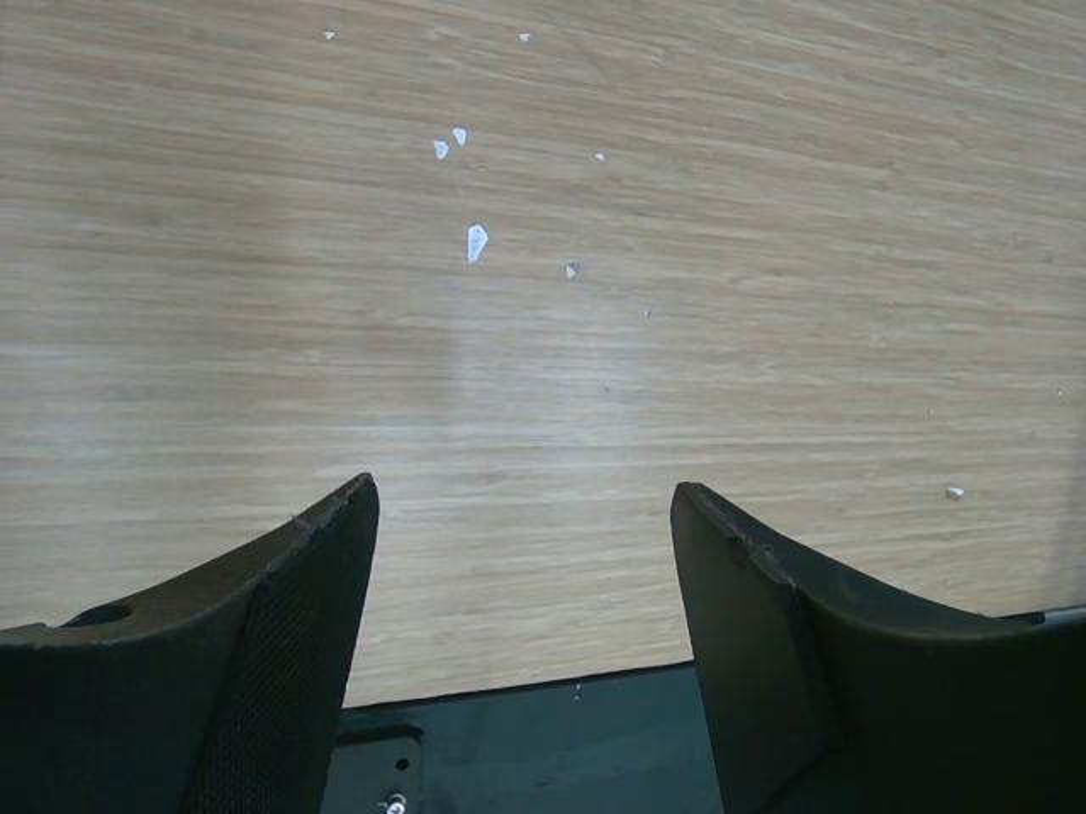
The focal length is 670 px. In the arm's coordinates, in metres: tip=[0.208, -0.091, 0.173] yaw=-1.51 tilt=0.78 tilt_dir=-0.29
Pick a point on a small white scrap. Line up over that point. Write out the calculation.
Small white scrap: at (477, 236)
Where the gripper would land: (417, 397)
Offset right in the image ≈ 0.028 m
Offset up in the image ≈ 0.071 m
Image right, in the arm's axes = (cos(yaw), sin(yaw)) = (cos(-1.51), sin(-1.51)) = (0.061, -0.998)
Image up, in the arm's axes = (-sin(yaw), cos(yaw)) = (0.998, 0.061)
Move = offset right × image right + offset up × image up = 0.028 × (0.061, -0.998) + 0.071 × (0.998, 0.061) = (0.073, -0.024) m
Target = tip + move = (0.208, -0.091) + (0.073, -0.024) = (0.281, -0.115) m
Distance to move = √(0.073² + (-0.024)²) = 0.077 m
Lined up already (within 0.02 m)? 0.077 ≥ 0.02, so no
